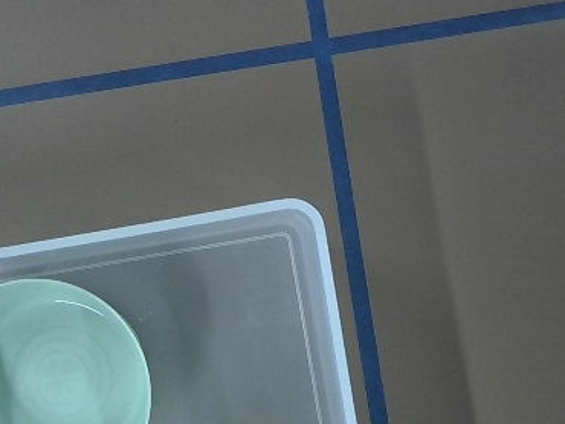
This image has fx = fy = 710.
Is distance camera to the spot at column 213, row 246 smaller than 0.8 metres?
yes
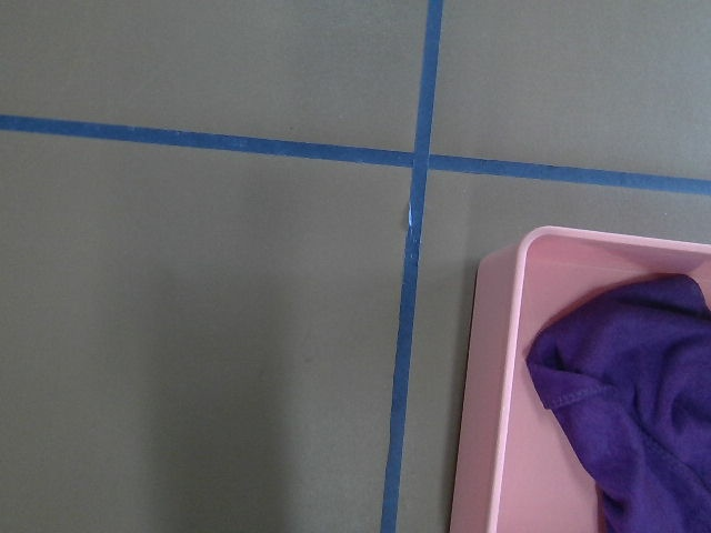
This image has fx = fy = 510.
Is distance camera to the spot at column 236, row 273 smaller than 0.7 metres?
yes
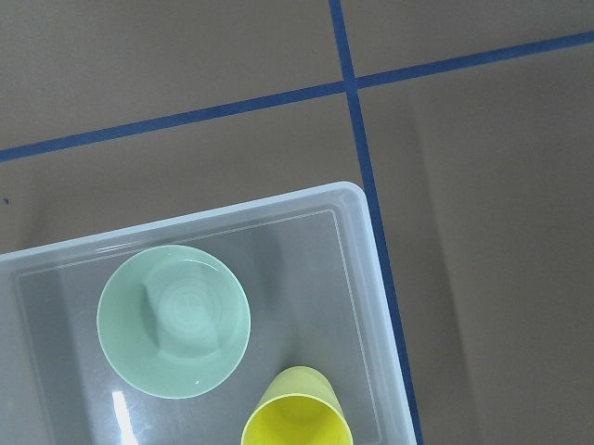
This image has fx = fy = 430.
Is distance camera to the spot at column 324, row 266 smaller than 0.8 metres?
yes
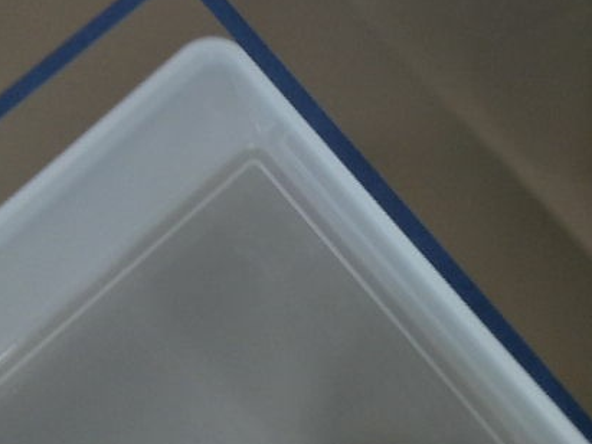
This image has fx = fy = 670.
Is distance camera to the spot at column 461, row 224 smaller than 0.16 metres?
no
